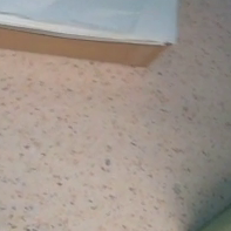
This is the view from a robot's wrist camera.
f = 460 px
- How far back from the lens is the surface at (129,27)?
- About 0.346 metres
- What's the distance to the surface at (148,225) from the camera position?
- About 0.383 metres
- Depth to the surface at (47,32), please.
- About 0.339 metres
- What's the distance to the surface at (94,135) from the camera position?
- About 0.387 metres
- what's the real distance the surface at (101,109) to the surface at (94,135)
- About 0.023 metres
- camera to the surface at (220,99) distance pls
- About 0.420 metres
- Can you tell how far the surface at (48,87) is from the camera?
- About 0.387 metres
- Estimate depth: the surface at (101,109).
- About 0.393 metres
